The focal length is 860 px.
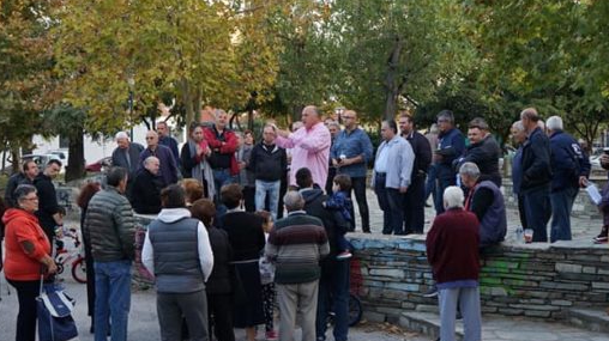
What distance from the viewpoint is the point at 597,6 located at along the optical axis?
1226 centimetres

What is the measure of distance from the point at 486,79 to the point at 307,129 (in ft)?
23.9

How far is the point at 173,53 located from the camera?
58.2 feet

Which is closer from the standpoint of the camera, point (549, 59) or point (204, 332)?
point (204, 332)

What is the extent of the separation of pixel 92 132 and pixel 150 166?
1938 cm

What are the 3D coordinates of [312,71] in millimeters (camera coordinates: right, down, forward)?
(356, -4608, 40022)

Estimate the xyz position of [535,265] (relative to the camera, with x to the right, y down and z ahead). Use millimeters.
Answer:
(2561, 1053, 9572)

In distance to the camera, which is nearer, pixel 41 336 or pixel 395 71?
pixel 41 336

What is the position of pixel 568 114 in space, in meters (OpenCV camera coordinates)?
(11.96, -2.54, 39.32)

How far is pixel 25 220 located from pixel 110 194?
0.89 metres

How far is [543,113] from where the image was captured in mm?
36954

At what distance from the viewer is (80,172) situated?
3448cm

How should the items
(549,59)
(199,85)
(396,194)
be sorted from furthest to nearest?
(199,85)
(549,59)
(396,194)

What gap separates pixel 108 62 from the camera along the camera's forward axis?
20.0 meters

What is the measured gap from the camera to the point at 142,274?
1316 centimetres

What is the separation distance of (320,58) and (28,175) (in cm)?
2871

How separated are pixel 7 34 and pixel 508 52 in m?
18.1

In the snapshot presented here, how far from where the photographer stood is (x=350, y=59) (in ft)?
124

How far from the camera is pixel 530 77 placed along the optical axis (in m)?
16.9

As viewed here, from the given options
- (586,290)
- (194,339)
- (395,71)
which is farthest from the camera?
(395,71)

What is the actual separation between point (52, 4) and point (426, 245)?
2313 cm

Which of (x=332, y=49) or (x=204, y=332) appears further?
(x=332, y=49)

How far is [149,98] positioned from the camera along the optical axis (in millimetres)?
20840
